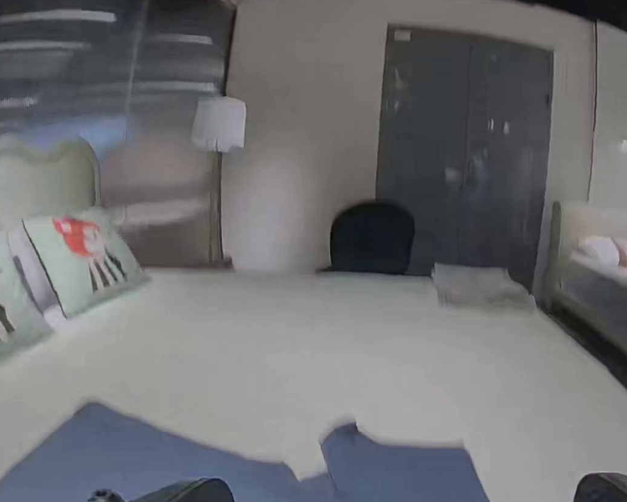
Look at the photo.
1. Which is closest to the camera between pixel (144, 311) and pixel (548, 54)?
pixel (144, 311)
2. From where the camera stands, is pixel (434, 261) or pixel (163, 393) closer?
pixel (163, 393)
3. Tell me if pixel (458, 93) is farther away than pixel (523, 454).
yes
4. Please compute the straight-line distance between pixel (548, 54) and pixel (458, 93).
3.1 feet
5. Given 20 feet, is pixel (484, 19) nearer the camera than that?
yes
